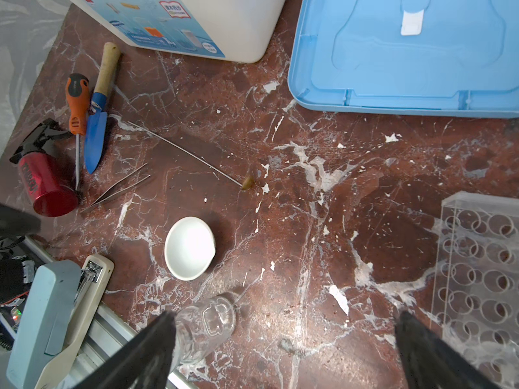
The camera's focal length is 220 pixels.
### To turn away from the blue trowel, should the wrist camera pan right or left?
right

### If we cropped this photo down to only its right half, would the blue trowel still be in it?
no

